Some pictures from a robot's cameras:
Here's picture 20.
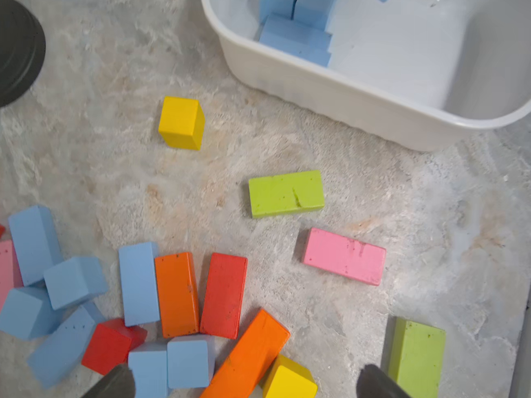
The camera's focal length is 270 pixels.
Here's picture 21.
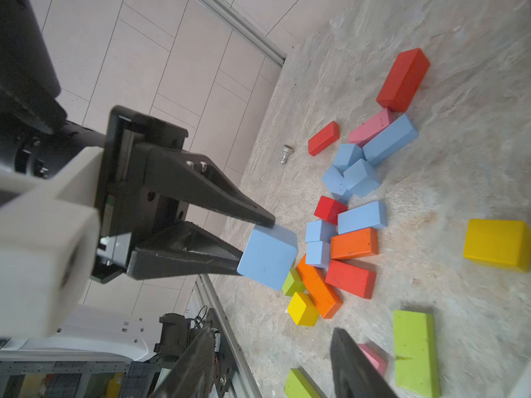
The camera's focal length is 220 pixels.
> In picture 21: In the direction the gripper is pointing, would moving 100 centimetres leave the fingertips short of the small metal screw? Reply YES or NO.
NO
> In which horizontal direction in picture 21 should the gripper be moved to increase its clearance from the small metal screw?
left
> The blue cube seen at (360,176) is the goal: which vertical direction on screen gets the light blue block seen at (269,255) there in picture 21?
up
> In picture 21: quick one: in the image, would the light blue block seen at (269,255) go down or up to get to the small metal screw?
up
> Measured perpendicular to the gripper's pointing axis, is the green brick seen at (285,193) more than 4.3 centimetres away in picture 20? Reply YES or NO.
NO
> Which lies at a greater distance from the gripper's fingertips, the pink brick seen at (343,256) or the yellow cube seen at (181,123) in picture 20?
the yellow cube
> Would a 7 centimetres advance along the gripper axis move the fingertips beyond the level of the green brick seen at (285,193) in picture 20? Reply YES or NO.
NO
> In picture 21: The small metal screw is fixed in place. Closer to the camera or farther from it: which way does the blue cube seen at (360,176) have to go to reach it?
farther
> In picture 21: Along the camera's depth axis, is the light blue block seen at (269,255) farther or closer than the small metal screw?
closer
